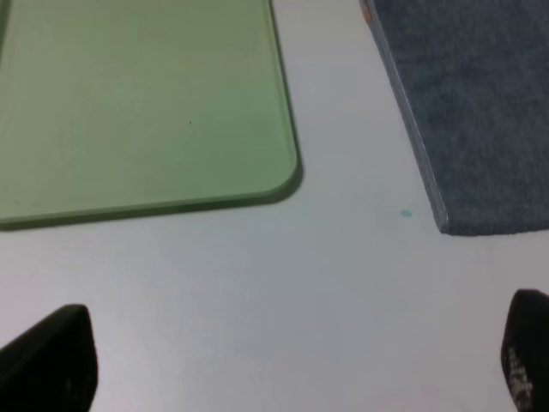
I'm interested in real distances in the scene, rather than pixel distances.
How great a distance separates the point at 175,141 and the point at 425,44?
9.67 inches

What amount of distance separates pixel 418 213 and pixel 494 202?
0.191 feet

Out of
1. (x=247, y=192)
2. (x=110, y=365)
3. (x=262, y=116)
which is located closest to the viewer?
(x=110, y=365)

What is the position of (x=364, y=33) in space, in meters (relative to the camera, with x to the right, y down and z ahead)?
(0.090, -0.168, 0.519)

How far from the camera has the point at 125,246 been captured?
1.285ft

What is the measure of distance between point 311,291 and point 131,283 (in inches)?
5.10

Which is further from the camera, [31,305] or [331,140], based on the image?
[331,140]

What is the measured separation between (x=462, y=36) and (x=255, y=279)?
30.5 cm

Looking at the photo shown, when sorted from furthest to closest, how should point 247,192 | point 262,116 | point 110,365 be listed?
point 262,116 > point 247,192 > point 110,365

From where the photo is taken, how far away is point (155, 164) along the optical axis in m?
0.43

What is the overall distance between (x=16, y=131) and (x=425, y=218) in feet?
1.13

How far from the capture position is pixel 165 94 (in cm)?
47.0

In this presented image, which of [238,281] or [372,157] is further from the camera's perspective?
[372,157]

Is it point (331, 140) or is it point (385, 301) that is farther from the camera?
point (331, 140)

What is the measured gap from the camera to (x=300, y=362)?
34.9cm

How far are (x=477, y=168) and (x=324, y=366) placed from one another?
20.2 cm

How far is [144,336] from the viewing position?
356 mm

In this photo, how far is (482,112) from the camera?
1.465ft

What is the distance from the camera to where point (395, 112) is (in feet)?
1.53

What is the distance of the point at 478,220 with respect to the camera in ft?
1.31

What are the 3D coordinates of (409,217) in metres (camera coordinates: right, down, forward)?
(0.106, 0.011, 0.409)

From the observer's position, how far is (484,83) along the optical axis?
46.1 cm

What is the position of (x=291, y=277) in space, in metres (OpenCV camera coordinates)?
(0.013, 0.054, 0.380)
